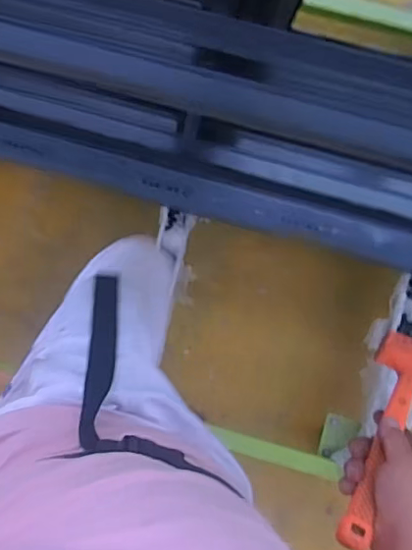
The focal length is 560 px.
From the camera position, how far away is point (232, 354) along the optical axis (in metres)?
1.489

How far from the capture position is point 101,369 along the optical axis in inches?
22.78

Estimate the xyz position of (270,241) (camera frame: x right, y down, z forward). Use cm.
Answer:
(15.3, -8.1, 146.7)

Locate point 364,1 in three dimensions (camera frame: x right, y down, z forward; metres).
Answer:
(0.383, -0.680, 1.544)

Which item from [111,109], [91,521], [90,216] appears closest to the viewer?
[91,521]

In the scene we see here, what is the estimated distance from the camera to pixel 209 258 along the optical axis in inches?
58.85

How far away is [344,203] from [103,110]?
56.0 cm

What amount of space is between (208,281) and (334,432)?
485mm

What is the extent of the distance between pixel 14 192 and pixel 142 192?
0.377 m

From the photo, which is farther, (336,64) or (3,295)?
(3,295)

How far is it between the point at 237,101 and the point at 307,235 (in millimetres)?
350

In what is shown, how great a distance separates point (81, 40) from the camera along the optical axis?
1084 millimetres

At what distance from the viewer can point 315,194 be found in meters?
1.306

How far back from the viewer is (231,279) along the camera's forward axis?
58.83 inches

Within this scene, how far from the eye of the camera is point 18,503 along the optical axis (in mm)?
391

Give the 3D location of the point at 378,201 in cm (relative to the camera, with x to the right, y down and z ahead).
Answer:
(37.8, -16.0, 135.9)

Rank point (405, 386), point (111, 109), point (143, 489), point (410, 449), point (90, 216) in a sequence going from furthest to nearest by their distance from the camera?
point (90, 216) > point (111, 109) > point (405, 386) > point (410, 449) > point (143, 489)

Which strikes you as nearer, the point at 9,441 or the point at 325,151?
the point at 9,441

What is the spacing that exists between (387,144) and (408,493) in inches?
36.19

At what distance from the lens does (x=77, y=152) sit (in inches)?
50.39

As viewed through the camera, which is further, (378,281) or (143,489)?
(378,281)

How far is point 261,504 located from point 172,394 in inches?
34.73

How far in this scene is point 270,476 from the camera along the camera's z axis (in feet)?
4.686
